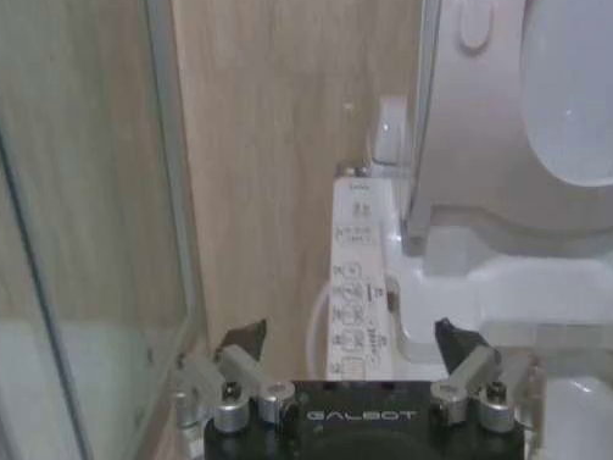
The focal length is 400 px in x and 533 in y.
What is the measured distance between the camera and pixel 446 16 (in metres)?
0.360

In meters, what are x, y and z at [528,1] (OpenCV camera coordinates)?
(0.257, -0.199, 0.435)

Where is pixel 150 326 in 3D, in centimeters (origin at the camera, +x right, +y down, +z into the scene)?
(-25.5, 11.7, 67.1)

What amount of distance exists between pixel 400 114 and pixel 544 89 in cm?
22.5

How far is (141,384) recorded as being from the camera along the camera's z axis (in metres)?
0.638

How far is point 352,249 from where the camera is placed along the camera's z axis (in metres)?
0.497

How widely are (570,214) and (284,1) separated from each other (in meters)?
0.484

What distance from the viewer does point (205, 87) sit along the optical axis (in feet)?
2.294

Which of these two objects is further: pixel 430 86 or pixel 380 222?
pixel 380 222

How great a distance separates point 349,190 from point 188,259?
0.348 metres

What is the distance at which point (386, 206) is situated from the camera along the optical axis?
0.555 metres

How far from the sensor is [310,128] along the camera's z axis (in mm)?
698

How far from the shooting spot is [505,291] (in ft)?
1.622

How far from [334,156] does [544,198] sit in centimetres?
36.5

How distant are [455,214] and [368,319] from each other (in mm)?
148

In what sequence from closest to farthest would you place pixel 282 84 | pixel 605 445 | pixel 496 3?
1. pixel 496 3
2. pixel 605 445
3. pixel 282 84

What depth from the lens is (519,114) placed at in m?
0.378

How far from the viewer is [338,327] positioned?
419 mm

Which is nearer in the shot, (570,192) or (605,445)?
(570,192)

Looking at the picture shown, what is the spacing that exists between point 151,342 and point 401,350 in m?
0.418

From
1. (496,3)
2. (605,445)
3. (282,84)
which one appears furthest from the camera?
(282,84)

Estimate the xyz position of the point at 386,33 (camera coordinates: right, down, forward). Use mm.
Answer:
(132, -245, 643)

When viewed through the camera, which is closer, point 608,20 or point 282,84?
point 608,20
